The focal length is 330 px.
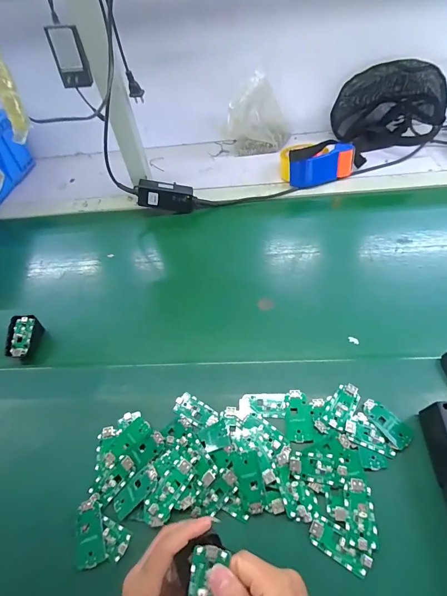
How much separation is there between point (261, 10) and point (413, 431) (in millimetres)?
933

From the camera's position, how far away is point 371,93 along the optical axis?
2.542 feet

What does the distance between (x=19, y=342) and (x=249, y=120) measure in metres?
0.692

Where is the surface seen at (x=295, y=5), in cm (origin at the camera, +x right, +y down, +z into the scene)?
(17.4, -70.9, 79.3)

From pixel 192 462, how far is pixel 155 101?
2.517 ft

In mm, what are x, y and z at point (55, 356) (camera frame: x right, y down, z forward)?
(-290, 101, 565)

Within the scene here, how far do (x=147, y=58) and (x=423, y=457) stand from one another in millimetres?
870

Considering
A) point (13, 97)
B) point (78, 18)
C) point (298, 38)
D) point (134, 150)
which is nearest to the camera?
point (13, 97)

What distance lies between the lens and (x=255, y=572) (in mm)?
258

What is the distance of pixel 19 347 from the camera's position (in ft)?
1.712

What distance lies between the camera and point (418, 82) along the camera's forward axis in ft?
2.352

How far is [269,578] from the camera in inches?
9.96

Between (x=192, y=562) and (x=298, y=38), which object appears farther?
(x=298, y=38)

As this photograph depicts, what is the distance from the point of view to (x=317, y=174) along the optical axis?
73.2 centimetres

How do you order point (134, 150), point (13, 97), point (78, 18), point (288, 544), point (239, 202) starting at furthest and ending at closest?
point (239, 202), point (134, 150), point (78, 18), point (288, 544), point (13, 97)

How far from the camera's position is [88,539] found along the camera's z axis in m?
0.370

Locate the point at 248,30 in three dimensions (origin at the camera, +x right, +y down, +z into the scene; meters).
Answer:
(0.061, -0.645, 0.790)

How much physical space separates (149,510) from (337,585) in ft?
0.693

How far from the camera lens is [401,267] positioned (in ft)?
1.910

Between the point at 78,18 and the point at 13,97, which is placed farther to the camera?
the point at 78,18

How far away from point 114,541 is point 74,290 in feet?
1.357

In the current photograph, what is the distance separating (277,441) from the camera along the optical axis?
0.408 metres

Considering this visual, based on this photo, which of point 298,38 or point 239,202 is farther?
point 298,38
